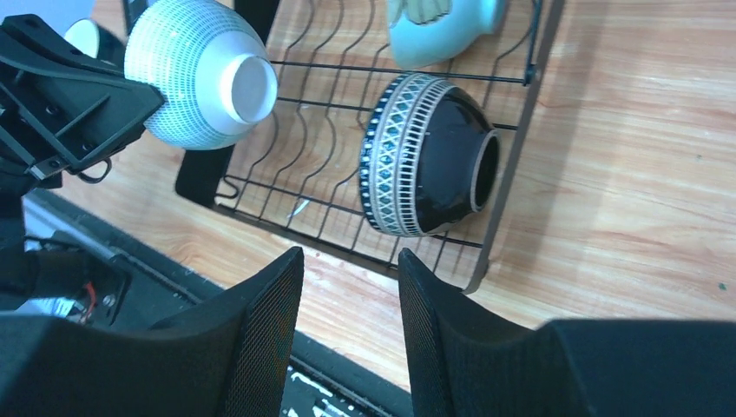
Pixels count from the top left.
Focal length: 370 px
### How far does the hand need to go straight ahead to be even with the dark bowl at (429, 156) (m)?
0.073 m or so.

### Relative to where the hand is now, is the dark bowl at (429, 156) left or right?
Hmm, right.

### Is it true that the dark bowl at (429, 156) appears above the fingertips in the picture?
Yes.

